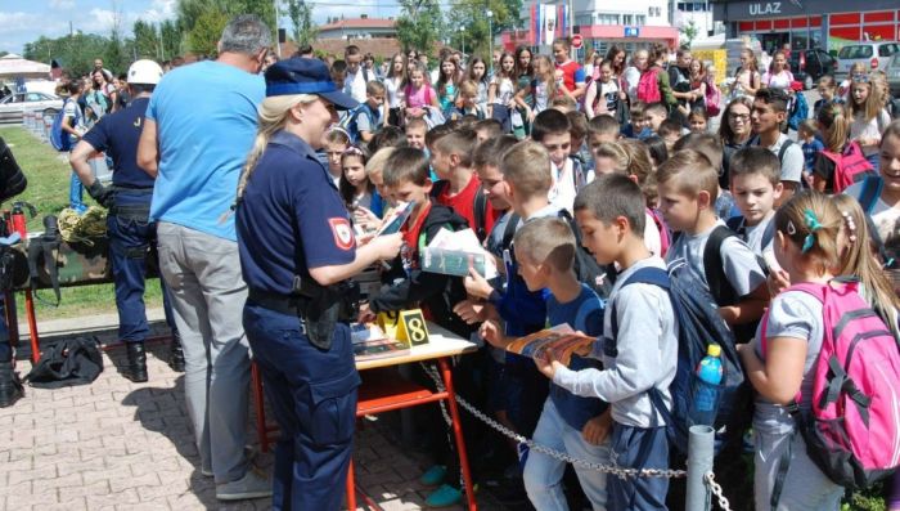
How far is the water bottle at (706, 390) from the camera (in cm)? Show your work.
Edges: (714, 344), (702, 425)
Physical size ≈ 28.6 cm
Apparent size = √((714 - 702)² + (425 - 344)²) = 82 px
Focal length ≈ 860 px
Depth = focal length · physical size / apparent size = 860 · 28.6 / 82 = 300.0 cm
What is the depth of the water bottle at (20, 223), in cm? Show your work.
Edges: (17, 201), (22, 239)
Physical size ≈ 29.2 cm
Apparent size = √((22 - 17)² + (239 - 201)²) = 38 px
Depth = focal length · physical size / apparent size = 860 · 29.2 / 38 = 660.8 cm
